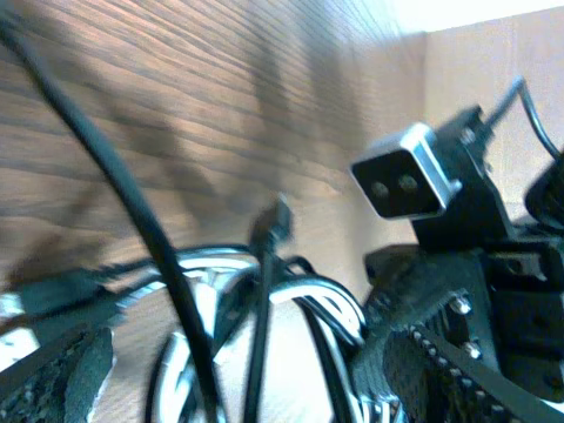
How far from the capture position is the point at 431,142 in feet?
0.611

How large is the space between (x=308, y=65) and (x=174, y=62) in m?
0.170

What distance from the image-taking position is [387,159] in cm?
19.3

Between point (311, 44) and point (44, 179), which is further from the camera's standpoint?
point (311, 44)

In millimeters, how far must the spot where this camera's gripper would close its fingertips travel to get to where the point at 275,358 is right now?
208

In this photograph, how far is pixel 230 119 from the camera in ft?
0.735

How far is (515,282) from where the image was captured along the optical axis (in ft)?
0.599

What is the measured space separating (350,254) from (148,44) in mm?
344

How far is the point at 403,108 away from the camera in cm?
72.7

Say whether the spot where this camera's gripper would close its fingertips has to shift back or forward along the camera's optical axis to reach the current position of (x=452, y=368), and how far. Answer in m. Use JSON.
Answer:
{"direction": "back", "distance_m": 0.018}

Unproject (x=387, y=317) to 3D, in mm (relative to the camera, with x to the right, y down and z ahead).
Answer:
(44, 45, 165)

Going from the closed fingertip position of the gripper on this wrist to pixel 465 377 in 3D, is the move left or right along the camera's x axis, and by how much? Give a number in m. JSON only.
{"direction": "right", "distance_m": 0.043}

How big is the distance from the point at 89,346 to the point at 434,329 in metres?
0.147

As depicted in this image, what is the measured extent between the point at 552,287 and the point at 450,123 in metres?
0.087

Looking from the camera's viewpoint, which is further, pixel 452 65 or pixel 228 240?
pixel 452 65

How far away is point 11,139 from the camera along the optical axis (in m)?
0.114

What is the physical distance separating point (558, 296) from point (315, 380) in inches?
9.69

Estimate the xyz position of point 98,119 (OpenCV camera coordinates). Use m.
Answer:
(-0.072, -0.036, 0.143)

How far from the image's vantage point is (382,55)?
569mm

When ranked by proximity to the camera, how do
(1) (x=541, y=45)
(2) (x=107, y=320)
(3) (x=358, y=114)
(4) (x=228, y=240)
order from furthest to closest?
(1) (x=541, y=45)
(3) (x=358, y=114)
(4) (x=228, y=240)
(2) (x=107, y=320)

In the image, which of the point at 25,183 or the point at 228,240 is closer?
the point at 25,183

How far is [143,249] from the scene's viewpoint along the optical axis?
6.54 inches

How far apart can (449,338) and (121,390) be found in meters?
0.147

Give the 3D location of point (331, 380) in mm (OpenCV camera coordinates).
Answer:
(20, 68, 155)

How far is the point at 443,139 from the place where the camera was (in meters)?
0.188

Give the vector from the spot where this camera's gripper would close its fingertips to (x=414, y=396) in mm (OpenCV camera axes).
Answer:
(39, 8, -6)

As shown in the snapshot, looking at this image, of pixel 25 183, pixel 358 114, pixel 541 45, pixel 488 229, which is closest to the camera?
pixel 25 183
